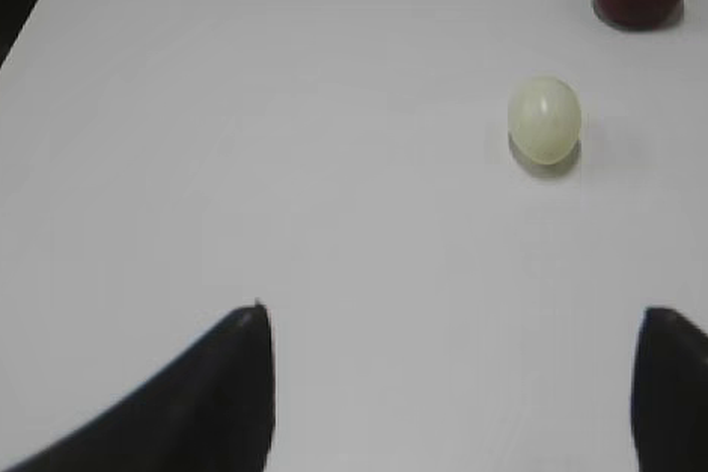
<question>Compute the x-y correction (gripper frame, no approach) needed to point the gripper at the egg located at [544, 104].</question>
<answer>Go 6.1 cm to the right and 5.4 cm down.</answer>
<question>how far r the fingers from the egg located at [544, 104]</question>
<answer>33.8 cm away.</answer>
